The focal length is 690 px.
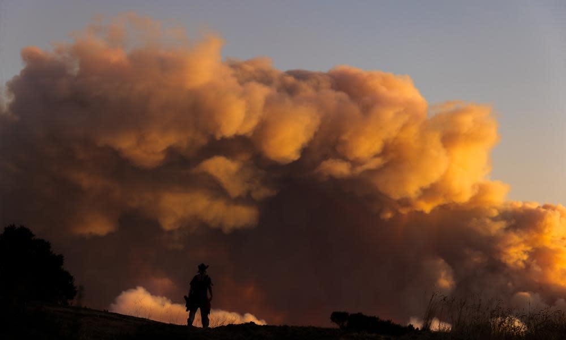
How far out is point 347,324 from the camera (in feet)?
88.5

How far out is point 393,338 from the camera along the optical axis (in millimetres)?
19969

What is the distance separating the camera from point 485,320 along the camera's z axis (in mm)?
20000

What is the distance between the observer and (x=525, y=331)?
20.3 m

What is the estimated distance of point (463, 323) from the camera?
20047 mm

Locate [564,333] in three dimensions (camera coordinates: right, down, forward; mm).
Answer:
(8202, 4756, 20125)

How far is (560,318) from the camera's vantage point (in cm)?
2091

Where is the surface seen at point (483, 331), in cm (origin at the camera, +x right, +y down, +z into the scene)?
(572, 462, 1977)

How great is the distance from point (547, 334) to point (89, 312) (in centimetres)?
1491

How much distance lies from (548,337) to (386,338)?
4.55m

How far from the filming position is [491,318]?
1998 cm

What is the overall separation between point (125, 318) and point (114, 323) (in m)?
2.39

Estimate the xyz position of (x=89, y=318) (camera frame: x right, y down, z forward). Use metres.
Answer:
(-6.04, 4.61, 21.53)

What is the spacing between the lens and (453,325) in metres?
20.2

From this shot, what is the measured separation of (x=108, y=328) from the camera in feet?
66.8
